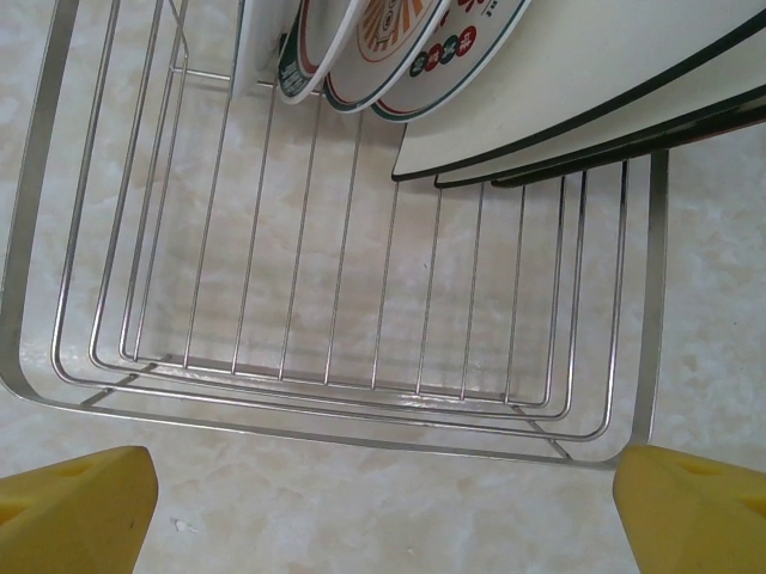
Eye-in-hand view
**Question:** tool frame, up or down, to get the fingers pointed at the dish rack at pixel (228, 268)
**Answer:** Down

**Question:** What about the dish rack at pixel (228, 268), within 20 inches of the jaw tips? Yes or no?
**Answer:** Yes

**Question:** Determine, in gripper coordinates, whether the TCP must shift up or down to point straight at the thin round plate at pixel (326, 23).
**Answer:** Up

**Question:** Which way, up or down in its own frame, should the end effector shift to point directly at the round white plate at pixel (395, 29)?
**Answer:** Up

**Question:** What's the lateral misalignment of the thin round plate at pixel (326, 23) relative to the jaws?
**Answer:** Left 2.9 centimetres

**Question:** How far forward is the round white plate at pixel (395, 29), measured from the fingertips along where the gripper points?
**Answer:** 22.7 centimetres

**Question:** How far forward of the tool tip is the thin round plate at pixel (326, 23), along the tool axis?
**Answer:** 21.0 centimetres

